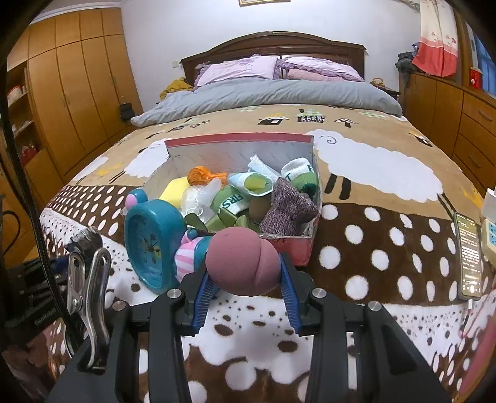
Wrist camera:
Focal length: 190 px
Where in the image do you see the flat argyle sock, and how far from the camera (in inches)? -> There isn't a flat argyle sock in this view.
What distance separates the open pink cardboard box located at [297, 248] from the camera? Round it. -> 7 inches
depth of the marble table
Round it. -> I'd need a view that shows the marble table, and this one doesn't.
